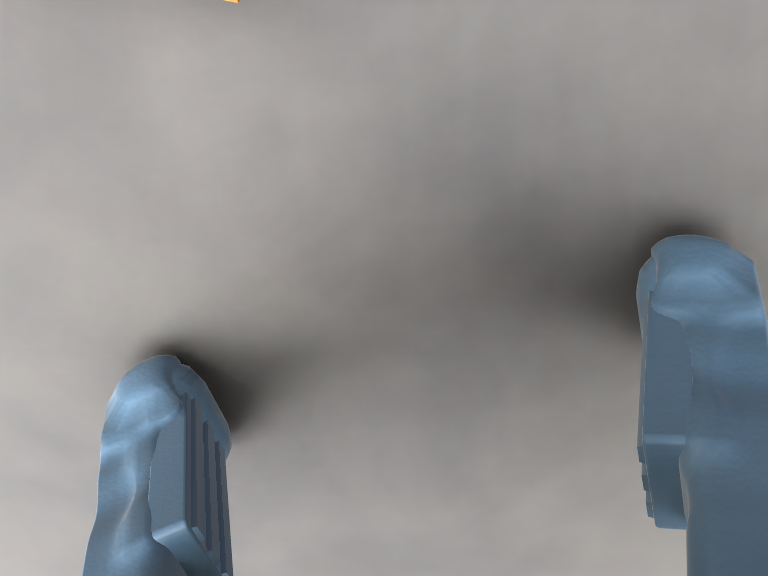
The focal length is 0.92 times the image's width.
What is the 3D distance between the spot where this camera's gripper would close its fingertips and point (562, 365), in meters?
0.026

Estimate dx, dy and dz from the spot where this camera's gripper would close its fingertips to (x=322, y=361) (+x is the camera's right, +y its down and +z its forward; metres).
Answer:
(-0.017, 0.003, 0.004)

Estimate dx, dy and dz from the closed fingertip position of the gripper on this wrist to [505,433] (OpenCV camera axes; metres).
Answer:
(0.017, 0.017, 0.012)

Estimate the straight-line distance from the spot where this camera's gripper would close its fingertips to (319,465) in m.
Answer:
0.035

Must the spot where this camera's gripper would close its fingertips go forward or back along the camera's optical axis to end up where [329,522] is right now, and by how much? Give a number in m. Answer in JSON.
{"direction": "forward", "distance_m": 0.026}

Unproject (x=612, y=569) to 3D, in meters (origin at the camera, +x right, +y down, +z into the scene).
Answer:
(0.049, 0.061, 0.154)

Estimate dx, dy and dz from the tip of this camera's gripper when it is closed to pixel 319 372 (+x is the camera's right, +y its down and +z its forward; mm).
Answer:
(-17, 5, 5)

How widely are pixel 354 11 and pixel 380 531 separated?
0.341 ft

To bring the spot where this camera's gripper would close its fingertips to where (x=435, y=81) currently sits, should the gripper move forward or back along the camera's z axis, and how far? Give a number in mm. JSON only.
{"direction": "back", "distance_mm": 23}

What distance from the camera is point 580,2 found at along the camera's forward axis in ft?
0.306

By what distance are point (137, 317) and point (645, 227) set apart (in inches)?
3.35

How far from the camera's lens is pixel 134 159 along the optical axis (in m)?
0.107

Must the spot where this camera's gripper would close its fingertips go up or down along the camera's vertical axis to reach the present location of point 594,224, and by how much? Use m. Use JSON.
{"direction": "up", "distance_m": 0.020}

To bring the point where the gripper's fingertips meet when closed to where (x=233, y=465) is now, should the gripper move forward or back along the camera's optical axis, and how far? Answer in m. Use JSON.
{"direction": "forward", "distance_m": 0.018}

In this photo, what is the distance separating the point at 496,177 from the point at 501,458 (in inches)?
2.31

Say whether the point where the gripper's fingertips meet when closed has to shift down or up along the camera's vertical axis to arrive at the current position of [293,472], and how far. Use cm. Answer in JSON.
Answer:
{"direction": "down", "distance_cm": 2.6}

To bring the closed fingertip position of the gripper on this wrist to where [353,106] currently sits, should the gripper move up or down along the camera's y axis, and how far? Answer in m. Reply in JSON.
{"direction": "up", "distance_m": 0.036}

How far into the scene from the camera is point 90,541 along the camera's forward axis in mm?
95

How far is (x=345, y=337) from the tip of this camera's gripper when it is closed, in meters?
0.012

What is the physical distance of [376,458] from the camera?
13.9 cm
